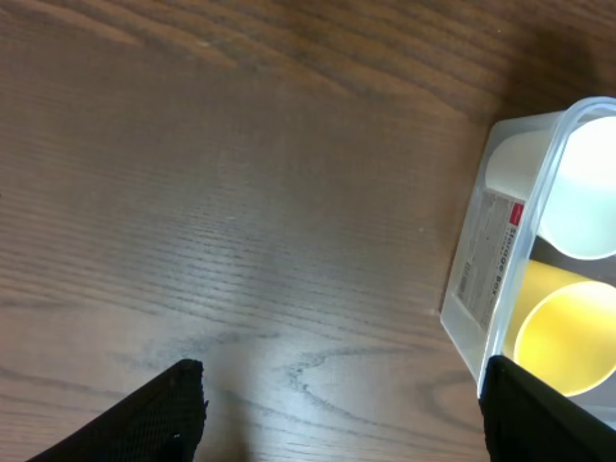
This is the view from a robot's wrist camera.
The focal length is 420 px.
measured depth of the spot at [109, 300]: 304 millimetres
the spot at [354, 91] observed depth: 278 millimetres
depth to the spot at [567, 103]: 288 millimetres
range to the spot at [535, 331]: 261 millimetres
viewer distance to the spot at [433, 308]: 323 millimetres
